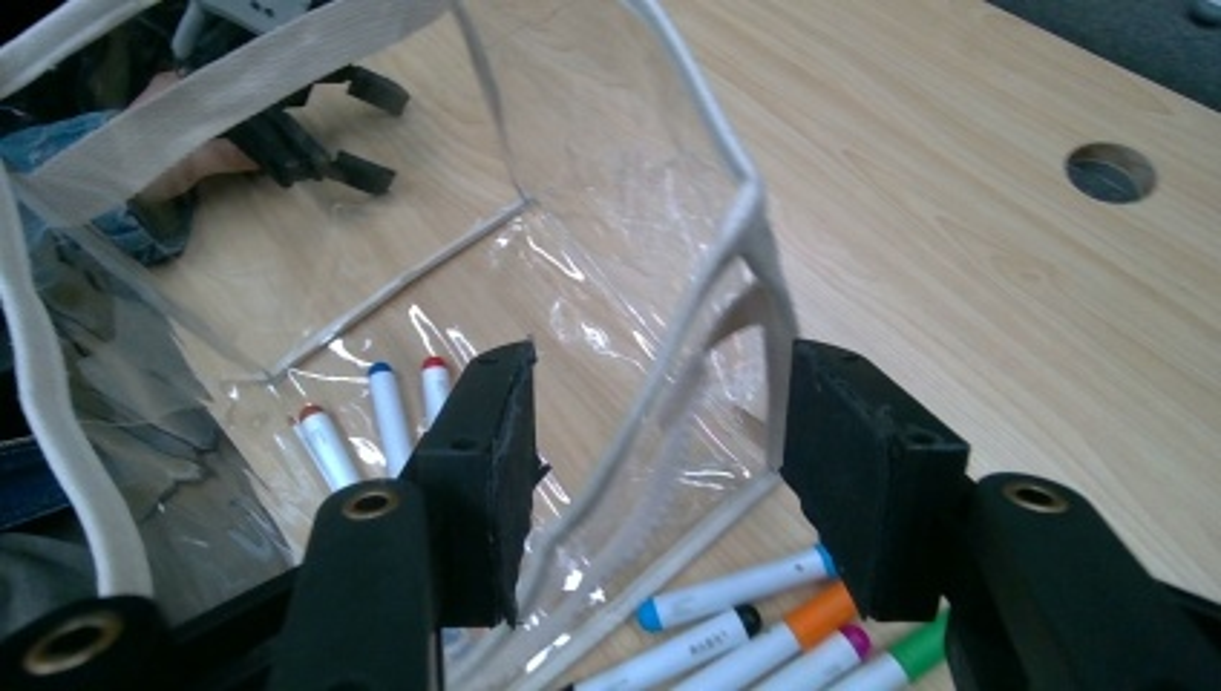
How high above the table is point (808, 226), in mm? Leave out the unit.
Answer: 0
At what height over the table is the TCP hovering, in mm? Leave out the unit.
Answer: 224
